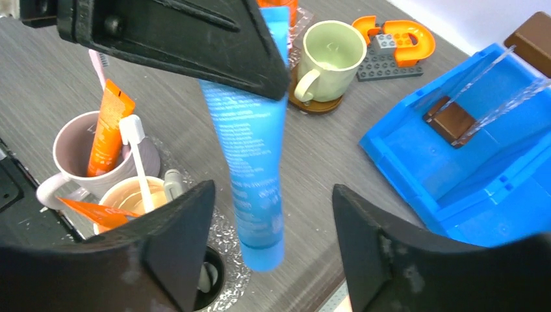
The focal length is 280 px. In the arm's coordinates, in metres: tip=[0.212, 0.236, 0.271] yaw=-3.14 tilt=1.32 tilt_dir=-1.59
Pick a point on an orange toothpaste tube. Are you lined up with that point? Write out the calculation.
Orange toothpaste tube: at (117, 107)
Spot straight below the gripper: (270, 190)
Offset right in the image ~ -0.163 m
Offset up in the image ~ 0.129 m
Image right, in the arm's axes = (cos(yaw), sin(yaw)) = (cos(-3.14), sin(-3.14)) = (-1.000, -0.002)
Image up, in the arm's axes = (-sin(yaw), cos(yaw)) = (0.002, -1.000)
Move = offset right * image right + offset up * image up = -0.163 * (-1.000, -0.002) + 0.129 * (0.002, -1.000) = (0.163, -0.129) m
Goal = tip + move = (0.212, 0.236) + (0.163, -0.129) = (0.375, 0.107) m
Distance to move = sqrt(0.163**2 + (-0.129)**2) = 0.208 m
Lined up (within 0.02 m)? 0.208 >= 0.02, so no
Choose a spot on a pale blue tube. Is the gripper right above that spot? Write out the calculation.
Pale blue tube: at (247, 115)
Spot straight below the gripper: (270, 190)
Offset right in the image ~ -0.013 m
Offset up in the image ~ 0.025 m
Image right, in the arm's axes = (cos(yaw), sin(yaw)) = (cos(-3.14), sin(-3.14)) = (-1.000, -0.002)
Image up, in the arm's axes = (-sin(yaw), cos(yaw)) = (0.002, -1.000)
Move = offset right * image right + offset up * image up = -0.013 * (-1.000, -0.002) + 0.025 * (0.002, -1.000) = (0.013, -0.025) m
Goal = tip + move = (0.212, 0.236) + (0.013, -0.025) = (0.225, 0.211) m
Distance to move = sqrt(0.013**2 + (-0.025)**2) = 0.028 m
Lined up (within 0.02 m)? 0.028 >= 0.02, so no
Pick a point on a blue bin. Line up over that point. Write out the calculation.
Blue bin: at (475, 188)
Spot straight below the gripper: (270, 190)
Offset right in the image ~ 0.266 m
Offset up in the image ~ 0.065 m
Image right, in the arm's axes = (cos(yaw), sin(yaw)) = (cos(-3.14), sin(-3.14)) = (-1.000, -0.002)
Image up, in the arm's axes = (-sin(yaw), cos(yaw)) = (0.002, -1.000)
Move = offset right * image right + offset up * image up = 0.266 * (-1.000, -0.002) + 0.065 * (0.002, -1.000) = (-0.266, -0.066) m
Goal = tip + move = (0.212, 0.236) + (-0.266, -0.066) = (-0.054, 0.170) m
Distance to move = sqrt((-0.266)**2 + (-0.066)**2) = 0.274 m
Lined up before moving (within 0.02 m)? 0.274 >= 0.02, so no
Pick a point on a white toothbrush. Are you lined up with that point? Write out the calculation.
White toothbrush: at (132, 134)
Spot straight below the gripper: (270, 190)
Offset right in the image ~ -0.137 m
Offset up in the image ~ 0.094 m
Image right, in the arm's axes = (cos(yaw), sin(yaw)) = (cos(-3.14), sin(-3.14)) = (-1.000, -0.002)
Image up, in the arm's axes = (-sin(yaw), cos(yaw)) = (0.002, -1.000)
Move = offset right * image right + offset up * image up = -0.137 * (-1.000, -0.002) + 0.094 * (0.002, -1.000) = (0.137, -0.094) m
Goal = tip + move = (0.212, 0.236) + (0.137, -0.094) = (0.349, 0.142) m
Distance to move = sqrt(0.137**2 + (-0.094)**2) = 0.166 m
Lined up (within 0.02 m)? 0.166 >= 0.02, so no
